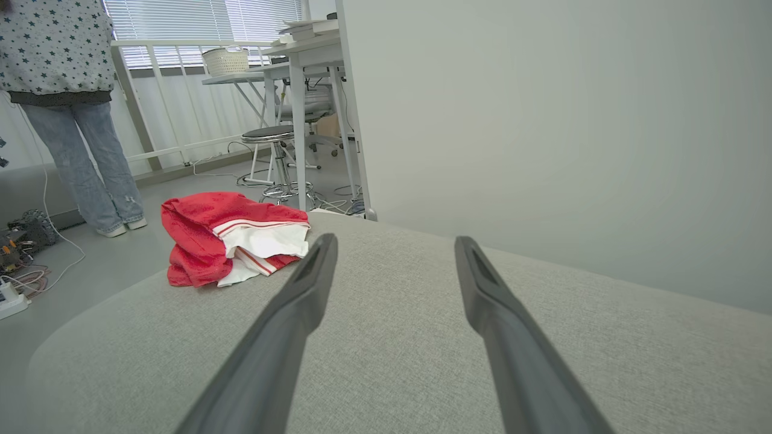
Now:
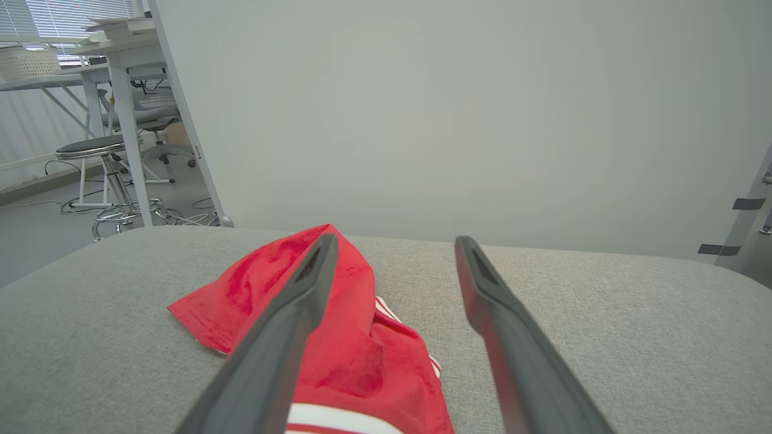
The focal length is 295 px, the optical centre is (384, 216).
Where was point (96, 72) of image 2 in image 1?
[276, 70]
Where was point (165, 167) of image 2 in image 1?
[313, 155]
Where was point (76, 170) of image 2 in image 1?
[249, 150]
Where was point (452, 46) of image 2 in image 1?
[699, 31]
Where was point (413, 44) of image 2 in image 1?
[639, 30]
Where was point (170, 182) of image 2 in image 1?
[317, 168]
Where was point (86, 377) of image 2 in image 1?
hidden
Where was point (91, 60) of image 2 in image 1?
[273, 60]
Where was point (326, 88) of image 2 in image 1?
[506, 85]
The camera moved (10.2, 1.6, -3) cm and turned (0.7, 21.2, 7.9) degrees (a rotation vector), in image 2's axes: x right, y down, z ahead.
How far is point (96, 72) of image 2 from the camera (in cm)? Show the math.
In image 1: (276, 70)
Lens distortion: too large to triangulate
Depth ≈ 138.2 cm
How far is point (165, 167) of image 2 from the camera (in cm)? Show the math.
In image 1: (313, 155)
Lens distortion: small
Without the rotation = (313, 155) rotated by (-0.7, -21.2, -7.9) degrees = (170, 168)
Shift in x = 170 - 165 = 5 px, too small to triangulate
Depth ≈ 261.5 cm
